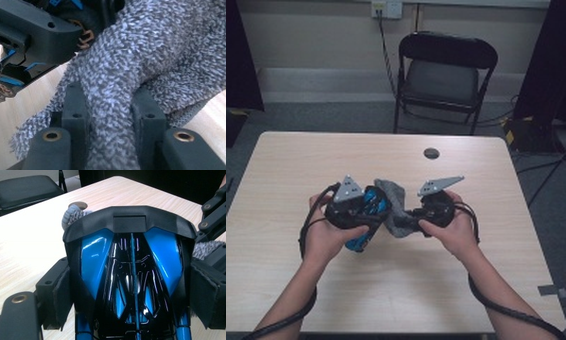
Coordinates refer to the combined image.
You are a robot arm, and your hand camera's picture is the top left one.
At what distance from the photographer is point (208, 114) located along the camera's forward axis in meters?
0.207

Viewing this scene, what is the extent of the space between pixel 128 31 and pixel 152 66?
0.055ft

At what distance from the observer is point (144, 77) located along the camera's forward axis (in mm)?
97

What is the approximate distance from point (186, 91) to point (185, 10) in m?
0.037

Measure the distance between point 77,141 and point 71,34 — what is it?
1.65 inches

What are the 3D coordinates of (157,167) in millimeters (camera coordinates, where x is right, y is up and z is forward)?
(14, -26, 76)

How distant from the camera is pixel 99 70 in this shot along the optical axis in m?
0.091

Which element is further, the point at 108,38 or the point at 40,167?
the point at 108,38

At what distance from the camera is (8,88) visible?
0.150m

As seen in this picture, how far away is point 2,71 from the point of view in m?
0.136

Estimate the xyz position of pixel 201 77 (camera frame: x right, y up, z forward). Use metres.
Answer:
(0.040, 0.004, 0.111)

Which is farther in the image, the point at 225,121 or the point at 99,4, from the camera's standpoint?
the point at 225,121

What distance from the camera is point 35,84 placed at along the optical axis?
9.88 inches

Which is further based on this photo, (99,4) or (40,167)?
(99,4)

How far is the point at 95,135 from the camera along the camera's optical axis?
0.276ft

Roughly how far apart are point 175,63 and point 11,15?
0.075m

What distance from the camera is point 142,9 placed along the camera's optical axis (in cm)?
9.0

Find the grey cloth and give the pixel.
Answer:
(177, 49)
